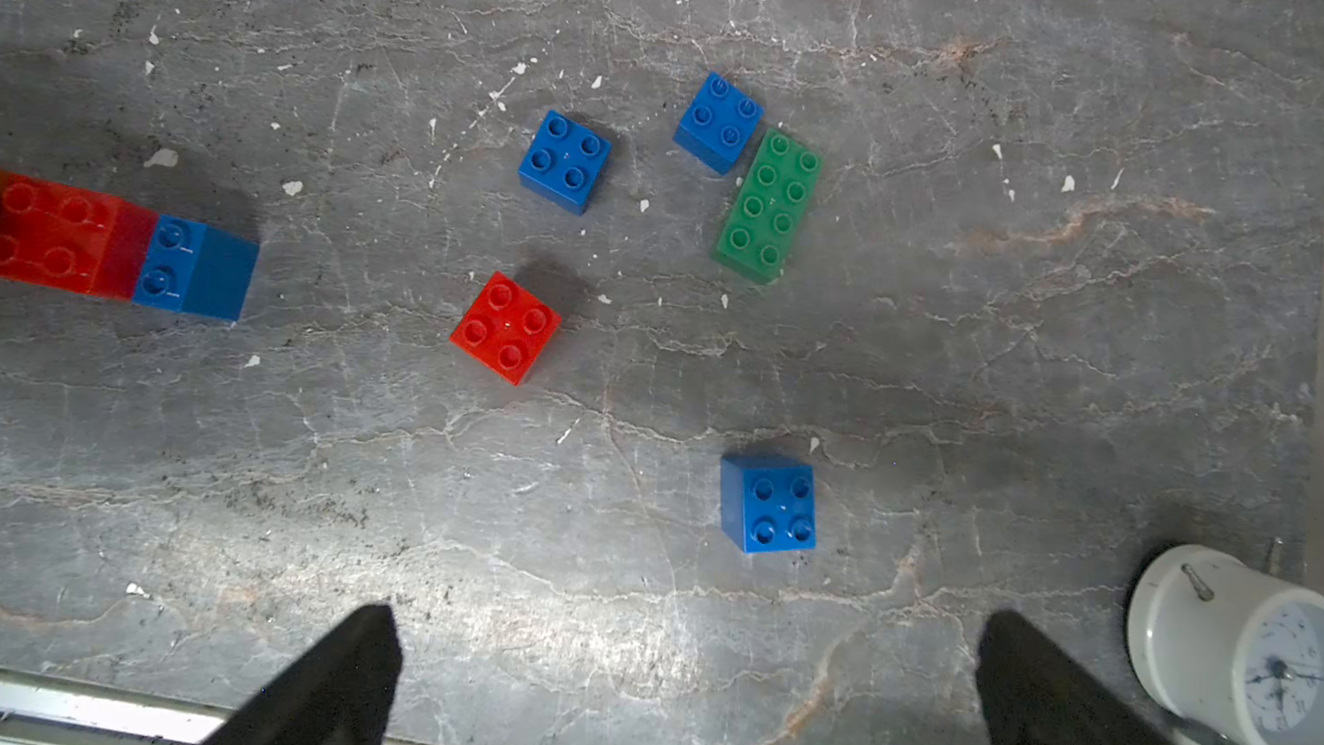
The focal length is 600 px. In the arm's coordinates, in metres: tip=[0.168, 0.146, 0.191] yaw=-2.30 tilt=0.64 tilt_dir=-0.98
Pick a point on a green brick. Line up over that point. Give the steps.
Green brick: pixel (768, 202)
Going straight down, the gripper lands at: (624, 477)
Gap right in the picture ~ 0.063 m
Gap up in the picture ~ 0.121 m
Picture right, in the arm's axes = (cos(yaw), sin(yaw)) = (cos(-2.30), sin(-2.30)) = (-0.666, -0.746)
Picture up, in the arm's axes = (-sin(yaw), cos(yaw)) = (0.746, -0.666)
Move = gap right * picture right + gap up * picture up = 0.063 * (-0.666, -0.746) + 0.121 * (0.746, -0.666) = (0.048, -0.128) m
Target = tip + move = (0.168, 0.146) + (0.048, -0.128) = (0.216, 0.018) m
Length of the move = sqrt(0.048**2 + (-0.128)**2) = 0.137 m
Lined up before moving (within 0.02 m)? 0.137 >= 0.02, so no
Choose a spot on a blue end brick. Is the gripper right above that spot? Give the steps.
Blue end brick: pixel (193, 270)
Going straight down, the gripper lands at: (624, 477)
Gap right in the picture ~ -0.163 m
Gap up in the picture ~ 0.076 m
Picture right, in the arm's axes = (cos(yaw), sin(yaw)) = (cos(-2.30), sin(-2.30)) = (-0.666, -0.746)
Picture up, in the arm's axes = (-sin(yaw), cos(yaw)) = (0.746, -0.666)
Move = gap right * picture right + gap up * picture up = -0.163 * (-0.666, -0.746) + 0.076 * (0.746, -0.666) = (0.165, 0.071) m
Target = tip + move = (0.168, 0.146) + (0.165, 0.071) = (0.333, 0.217) m
Length of the move = sqrt(0.165**2 + 0.071**2) = 0.180 m
Lined up (within 0.02 m)? 0.180 >= 0.02, so no
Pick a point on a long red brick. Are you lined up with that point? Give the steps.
Long red brick: pixel (56, 238)
Going straight down, the gripper lands at: (624, 477)
Gap right in the picture ~ -0.192 m
Gap up in the picture ~ 0.081 m
Picture right, in the arm's axes = (cos(yaw), sin(yaw)) = (cos(-2.30), sin(-2.30)) = (-0.666, -0.746)
Picture up, in the arm's axes = (-sin(yaw), cos(yaw)) = (0.746, -0.666)
Move = gap right * picture right + gap up * picture up = -0.192 * (-0.666, -0.746) + 0.081 * (0.746, -0.666) = (0.188, 0.089) m
Target = tip + move = (0.168, 0.146) + (0.188, 0.089) = (0.356, 0.235) m
Length of the move = sqrt(0.188**2 + 0.089**2) = 0.208 m
Lined up (within 0.02 m)? 0.208 >= 0.02, so no
